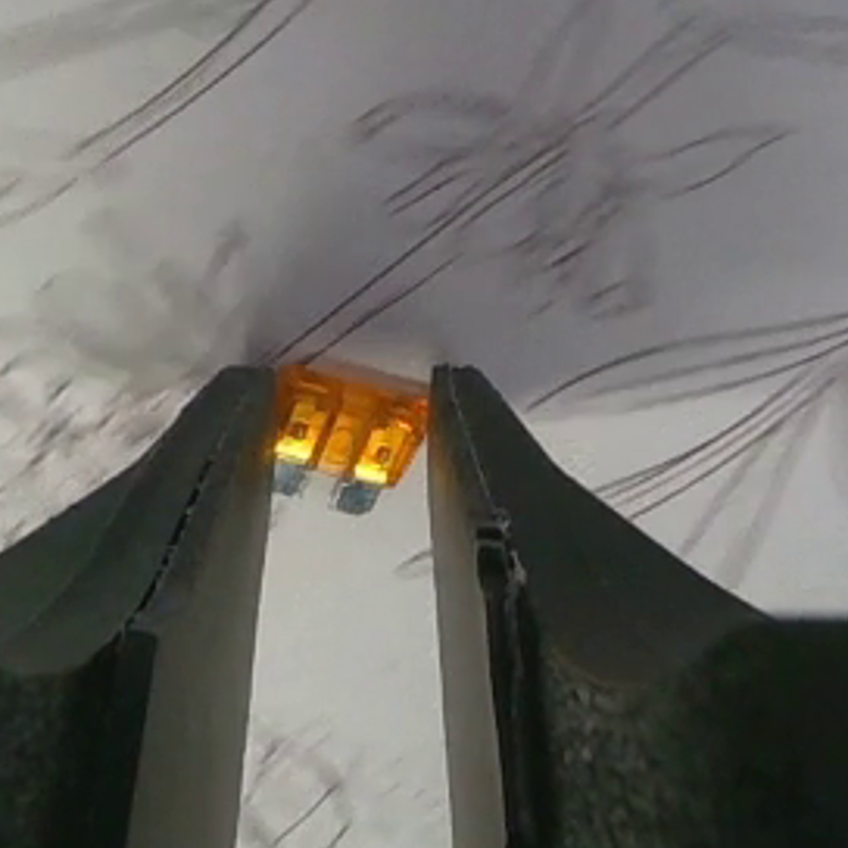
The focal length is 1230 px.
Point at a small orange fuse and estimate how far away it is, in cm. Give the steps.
Location: (356, 425)
Edge pixels: (335, 474), (362, 372)
Apparent size = sqrt((362 - 335)^2 + (474 - 372)^2) = 106 px
Real size: about 1.3 cm
Distance = focal length * real size / apparent size = 1230 * 1.3 / 106 = 15.1 cm
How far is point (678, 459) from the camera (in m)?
0.156
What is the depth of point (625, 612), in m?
0.076
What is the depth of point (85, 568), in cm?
8.4
